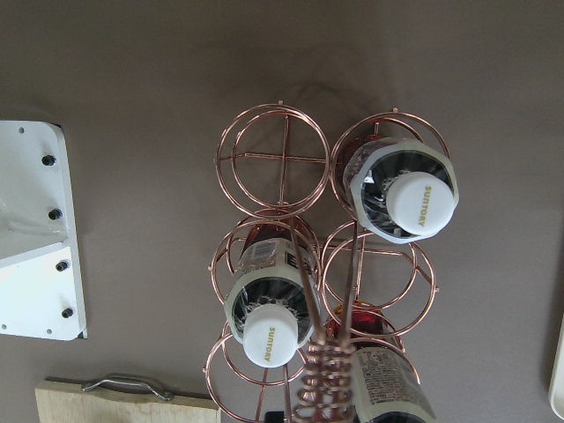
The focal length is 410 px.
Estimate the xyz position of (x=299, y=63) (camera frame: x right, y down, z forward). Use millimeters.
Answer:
(16, -144, 393)

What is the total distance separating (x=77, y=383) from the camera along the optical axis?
0.528 meters

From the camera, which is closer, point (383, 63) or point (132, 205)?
point (383, 63)

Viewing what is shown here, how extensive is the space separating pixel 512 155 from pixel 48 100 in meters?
0.474

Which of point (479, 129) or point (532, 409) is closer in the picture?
point (479, 129)

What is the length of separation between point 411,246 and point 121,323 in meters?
0.350

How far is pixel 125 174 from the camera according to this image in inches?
17.43

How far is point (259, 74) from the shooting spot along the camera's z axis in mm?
400

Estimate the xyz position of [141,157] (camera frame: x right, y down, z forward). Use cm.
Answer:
(-15.0, -6.0, 43.5)

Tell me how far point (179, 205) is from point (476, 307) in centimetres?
33.9

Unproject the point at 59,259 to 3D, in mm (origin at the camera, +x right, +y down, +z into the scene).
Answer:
(-252, 52, 463)

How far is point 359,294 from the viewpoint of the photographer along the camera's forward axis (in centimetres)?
45.2

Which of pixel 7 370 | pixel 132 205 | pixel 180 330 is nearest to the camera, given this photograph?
pixel 132 205

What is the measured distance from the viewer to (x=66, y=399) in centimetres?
51.5

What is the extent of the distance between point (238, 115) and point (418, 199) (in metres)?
0.230

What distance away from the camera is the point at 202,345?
49.1 cm

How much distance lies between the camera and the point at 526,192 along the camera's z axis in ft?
1.324

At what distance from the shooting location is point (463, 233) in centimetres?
42.1

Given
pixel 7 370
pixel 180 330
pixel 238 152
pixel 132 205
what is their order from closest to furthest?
pixel 238 152, pixel 132 205, pixel 180 330, pixel 7 370

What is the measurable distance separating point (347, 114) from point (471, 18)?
13.7cm

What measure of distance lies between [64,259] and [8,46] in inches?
9.10

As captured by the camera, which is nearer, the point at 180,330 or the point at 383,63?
the point at 383,63

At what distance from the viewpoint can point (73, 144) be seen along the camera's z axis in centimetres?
43.9
